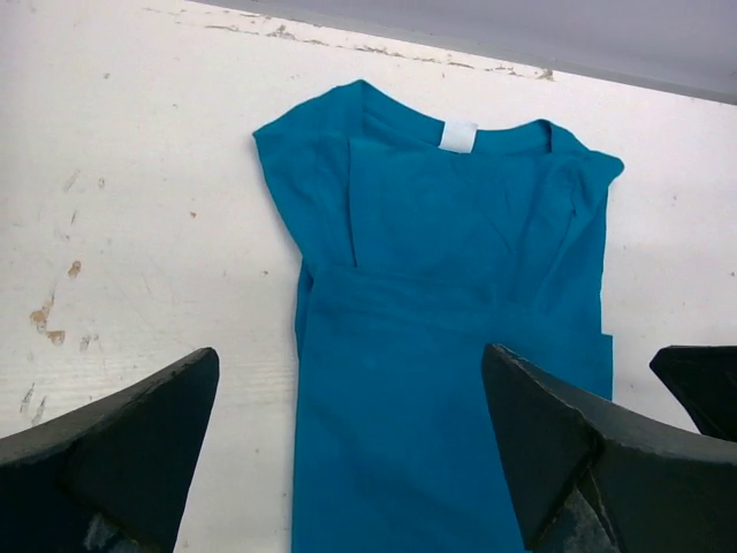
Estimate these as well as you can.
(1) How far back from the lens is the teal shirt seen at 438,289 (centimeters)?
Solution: Looks like 29.7 centimetres.
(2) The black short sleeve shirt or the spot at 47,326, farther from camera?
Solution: I can't see the black short sleeve shirt here.
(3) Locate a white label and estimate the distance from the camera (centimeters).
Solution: 460,137, 34.6 centimetres
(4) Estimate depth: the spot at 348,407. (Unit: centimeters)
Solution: 26.4 centimetres.
